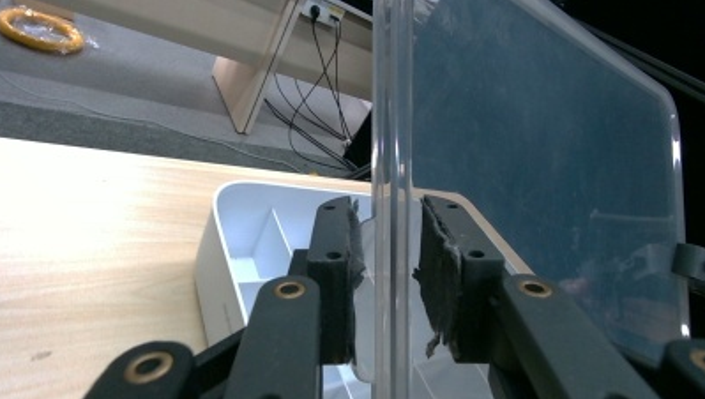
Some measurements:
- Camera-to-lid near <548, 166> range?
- 0.20 metres
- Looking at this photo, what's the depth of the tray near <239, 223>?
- 0.32 metres
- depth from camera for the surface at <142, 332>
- 0.26 metres
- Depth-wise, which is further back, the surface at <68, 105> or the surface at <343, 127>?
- the surface at <343, 127>
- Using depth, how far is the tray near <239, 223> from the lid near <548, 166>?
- 0.23 metres
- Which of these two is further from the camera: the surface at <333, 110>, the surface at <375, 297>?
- the surface at <333, 110>
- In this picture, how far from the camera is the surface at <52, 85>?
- 1.36 metres
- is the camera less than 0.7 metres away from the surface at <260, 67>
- no
